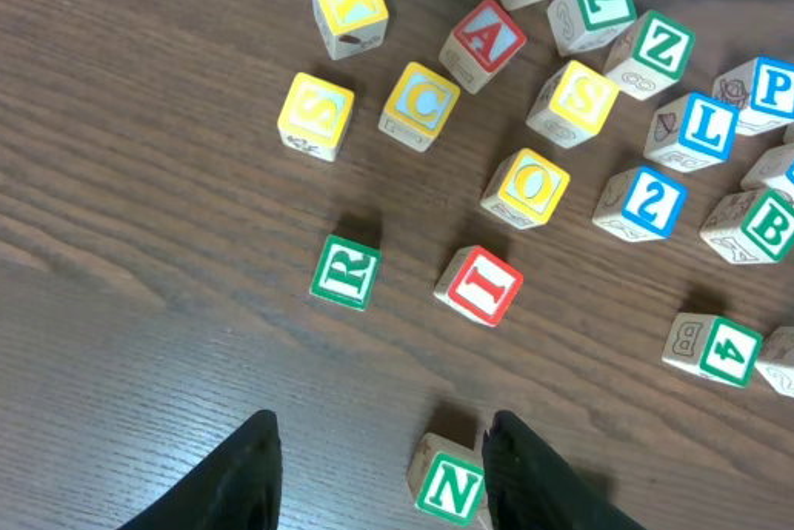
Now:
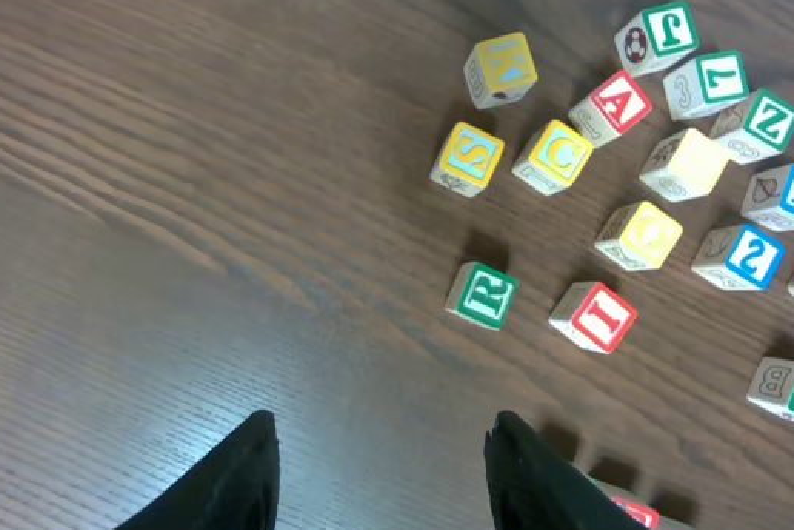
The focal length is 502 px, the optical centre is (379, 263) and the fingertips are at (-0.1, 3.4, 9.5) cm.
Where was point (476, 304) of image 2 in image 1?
[334, 283]
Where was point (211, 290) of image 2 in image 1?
[39, 294]
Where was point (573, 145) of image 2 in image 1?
[436, 90]
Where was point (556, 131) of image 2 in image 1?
[415, 76]
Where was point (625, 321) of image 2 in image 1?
[510, 287]
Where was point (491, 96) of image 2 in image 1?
[338, 40]
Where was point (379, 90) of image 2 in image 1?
[215, 45]
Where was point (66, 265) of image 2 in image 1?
out of view
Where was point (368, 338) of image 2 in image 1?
[227, 332]
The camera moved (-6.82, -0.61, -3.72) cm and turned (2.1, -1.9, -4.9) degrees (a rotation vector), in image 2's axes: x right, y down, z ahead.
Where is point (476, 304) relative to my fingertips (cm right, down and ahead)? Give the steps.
In image 1: (334, 283)
Lens distortion: small
Without the rotation = (334, 283) rotated by (-2.1, 1.9, 4.9) degrees = (348, 298)
Parallax in x = 348 - 476 = -128 px
Pixels from centre = 348 - 379 = -31 px
Depth = (focal length * move right - pixels from centre * move ahead) / parallax = (502 * (-6.82) - (-31) * (-3.72)) / (-128) = (-3423.64 - 115.32) / (-128) = -3538.96 / (-128) = 27.6 cm
Right of the camera = (x - centre x) * depth / focal length = (476 - 379) * 27.6 / 502 = 5.3 cm
Down from the camera = (y - centre y) * depth / focal length = (304 - 263) * 27.6 / 502 = 2.3 cm
From the fingertips = (right, down, depth) - fingertips = (5.3, 2.3, 27.6) - (-0.1, 3.4, 9.5) = (5.4, -1.1, 18.1) cm
Between the fingers? no
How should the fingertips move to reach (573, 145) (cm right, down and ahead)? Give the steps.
In image 1: (436, 90)
Lens distortion: small
Without the rotation = (436, 90) rotated by (-2.1, 1.9, 4.9) degrees = (466, 116)
Parallax in x = 466 - 573 = -107 px
Pixels from centre = 466 - 379 = 87 px
Depth = (focal length * move right - pixels from centre * move ahead) / parallax = (502 * (-6.82) - 87 * (-3.72)) / (-107) = (-3423.64 - (-323.64)) / (-107) = -3100 / (-107) = 29.0 cm
Right of the camera = (x - centre x) * depth / focal length = (573 - 379) * 29.0 / 502 = 11.2 cm
Down from the camera = (y - centre y) * depth / focal length = (145 - 263) * 29.0 / 502 = -6.8 cm
From the fingertips = (right, down, depth) - fingertips = (11.2, -6.8, 29.0) - (-0.1, 3.4, 9.5) = (11.3, -10.2, 19.5) cm
Between the fingers? no
